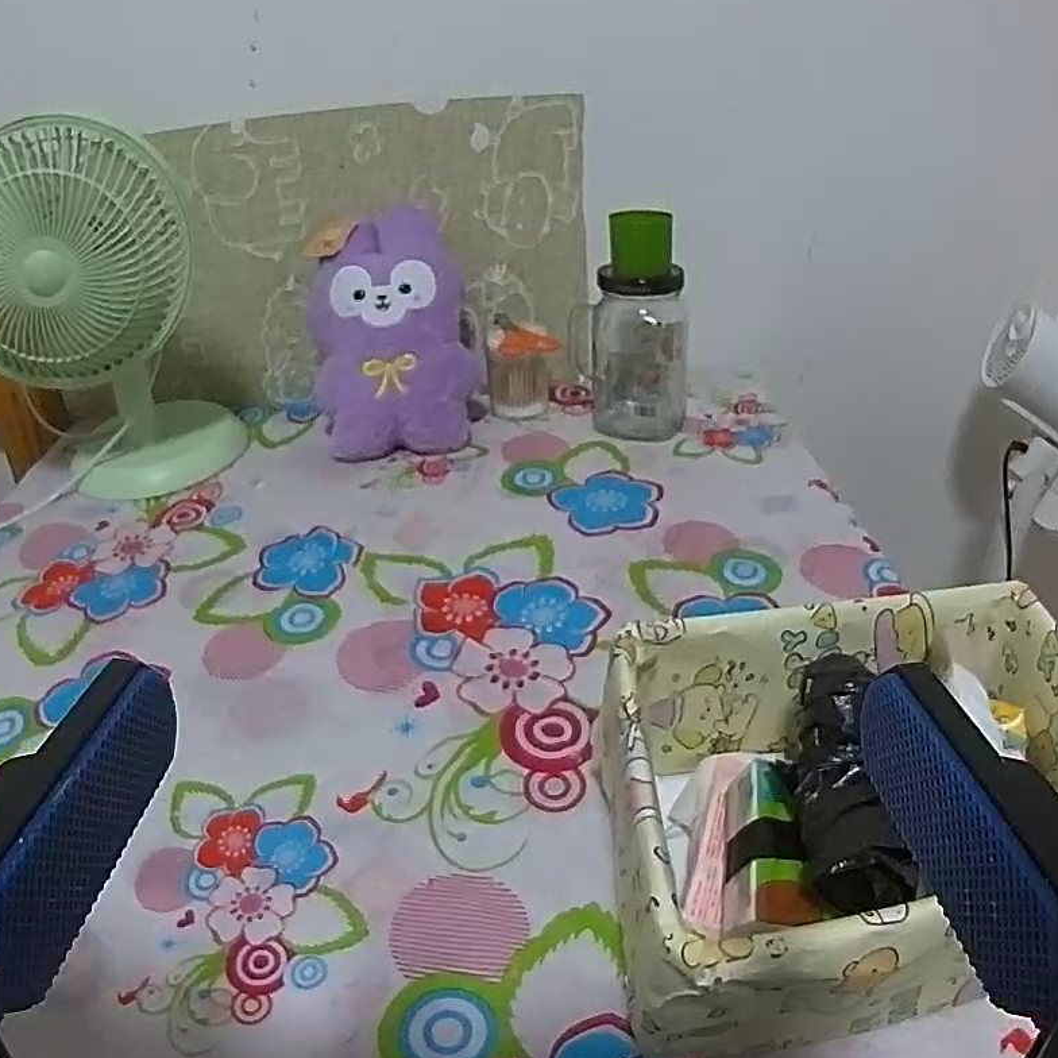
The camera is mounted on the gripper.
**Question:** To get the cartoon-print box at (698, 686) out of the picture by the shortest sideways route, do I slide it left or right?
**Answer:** Right.

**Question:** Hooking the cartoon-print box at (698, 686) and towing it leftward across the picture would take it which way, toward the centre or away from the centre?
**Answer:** Toward the centre.

